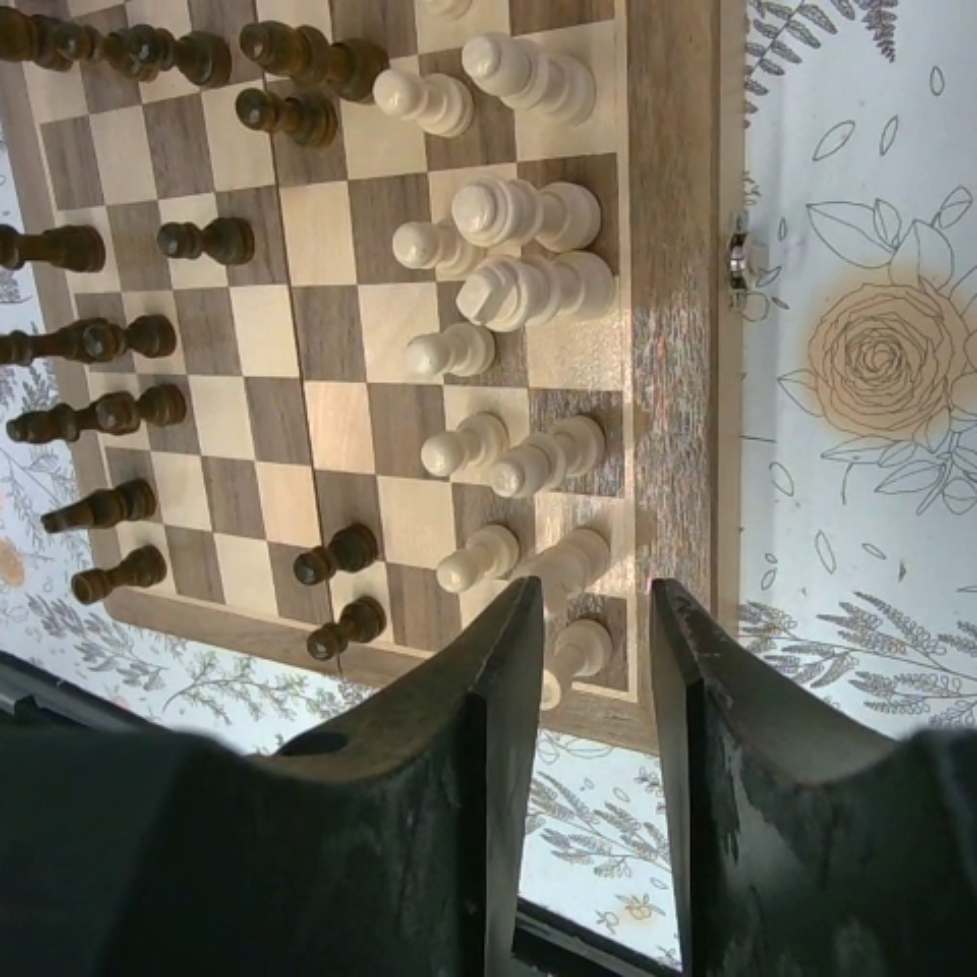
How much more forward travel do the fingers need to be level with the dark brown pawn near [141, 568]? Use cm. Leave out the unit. 10.6
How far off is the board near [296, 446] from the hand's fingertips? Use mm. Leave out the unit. 170
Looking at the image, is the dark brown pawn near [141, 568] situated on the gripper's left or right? left
